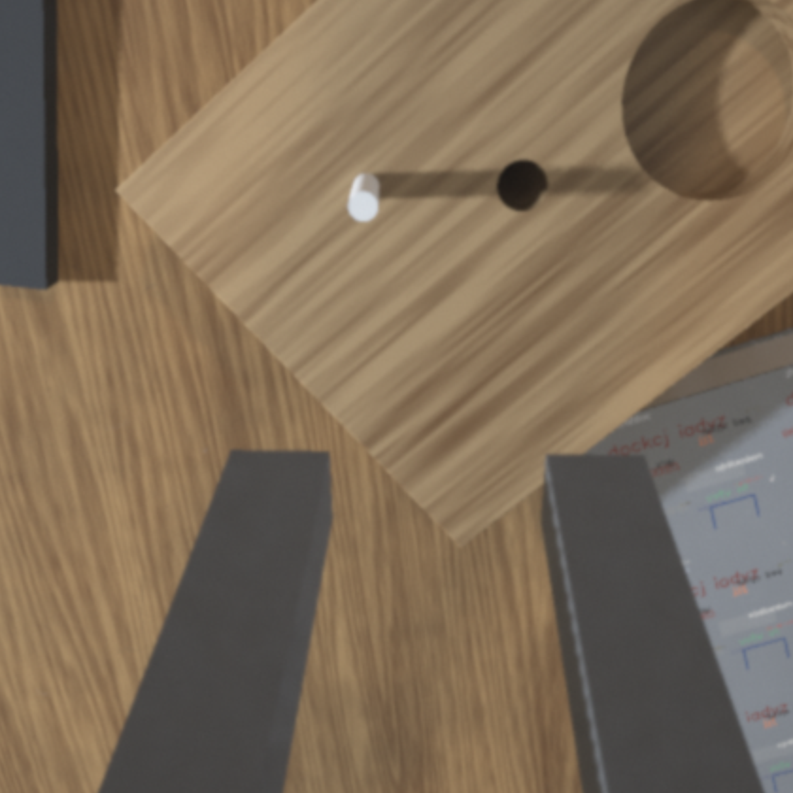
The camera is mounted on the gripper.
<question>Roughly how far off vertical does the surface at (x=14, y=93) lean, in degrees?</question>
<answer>about 90°</answer>
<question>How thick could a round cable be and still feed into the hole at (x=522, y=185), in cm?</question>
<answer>about 1.4 cm</answer>
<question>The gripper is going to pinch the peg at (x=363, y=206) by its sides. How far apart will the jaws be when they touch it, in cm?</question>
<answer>about 0.7 cm</answer>
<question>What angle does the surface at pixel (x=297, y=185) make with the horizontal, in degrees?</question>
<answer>about 0°</answer>
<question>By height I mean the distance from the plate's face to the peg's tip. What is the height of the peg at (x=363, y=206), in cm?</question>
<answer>about 3.7 cm</answer>
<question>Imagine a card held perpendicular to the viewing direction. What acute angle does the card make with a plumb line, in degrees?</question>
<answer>about 70°</answer>
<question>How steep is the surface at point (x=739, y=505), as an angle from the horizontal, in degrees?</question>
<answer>about 0°</answer>
